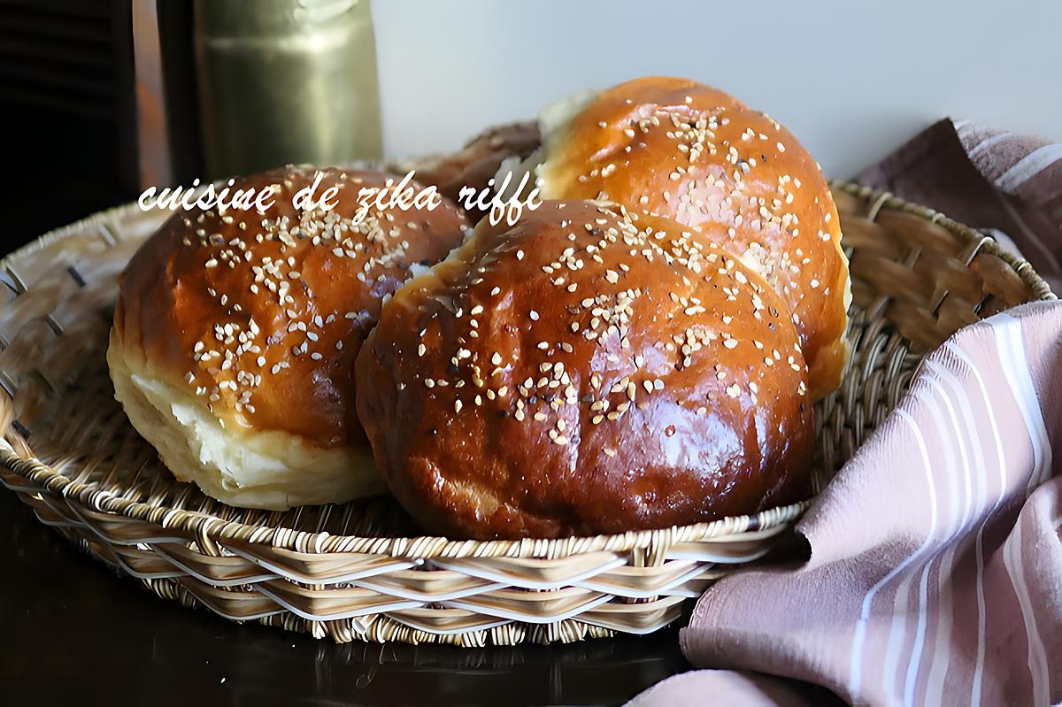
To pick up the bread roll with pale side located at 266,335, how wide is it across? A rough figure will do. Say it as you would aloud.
Nine centimetres
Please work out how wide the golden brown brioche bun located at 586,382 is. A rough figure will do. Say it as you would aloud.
Eleven centimetres
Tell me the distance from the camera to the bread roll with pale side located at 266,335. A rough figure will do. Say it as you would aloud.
Thirty-seven centimetres
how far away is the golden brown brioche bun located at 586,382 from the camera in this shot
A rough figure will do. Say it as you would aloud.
Thirty-four centimetres
